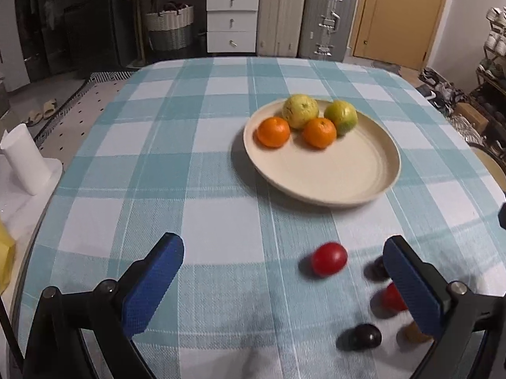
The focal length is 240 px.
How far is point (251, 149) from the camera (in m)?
0.286
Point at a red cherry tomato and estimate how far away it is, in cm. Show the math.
Position in the image: (329, 259)
Edges: (311, 268), (346, 250)
Span in pixels = √((346 - 311)² + (268 - 250)²) = 39 px
True span ≈ 3.2 cm
Distance = focal length × true span / span in pixels = 240 × 3.2 / 39 = 19.7 cm
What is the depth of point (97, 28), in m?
1.148
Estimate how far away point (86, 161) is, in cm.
25.4
